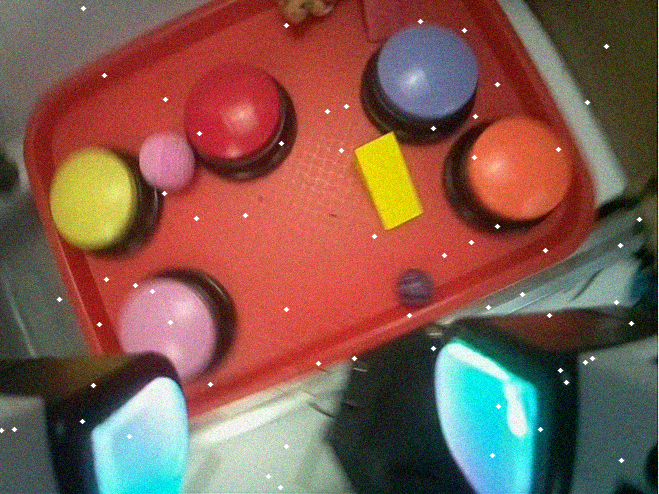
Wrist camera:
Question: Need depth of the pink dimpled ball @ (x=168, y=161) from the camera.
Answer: 24.3 centimetres

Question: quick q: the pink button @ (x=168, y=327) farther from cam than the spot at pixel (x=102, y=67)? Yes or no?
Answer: no

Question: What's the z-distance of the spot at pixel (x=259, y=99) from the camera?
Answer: 23.5 centimetres

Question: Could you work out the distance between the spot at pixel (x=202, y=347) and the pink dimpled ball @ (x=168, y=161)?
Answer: 13.6 centimetres

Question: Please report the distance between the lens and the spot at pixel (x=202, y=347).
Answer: 23.6 centimetres

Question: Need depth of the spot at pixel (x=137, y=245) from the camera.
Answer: 26.9 centimetres

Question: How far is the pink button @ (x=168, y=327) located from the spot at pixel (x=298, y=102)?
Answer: 19.8 centimetres

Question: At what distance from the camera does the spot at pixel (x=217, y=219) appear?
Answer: 27.0 centimetres

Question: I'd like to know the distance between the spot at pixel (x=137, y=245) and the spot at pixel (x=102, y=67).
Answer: 15.5 centimetres

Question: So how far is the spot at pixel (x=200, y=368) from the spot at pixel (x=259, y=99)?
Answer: 19.6 centimetres

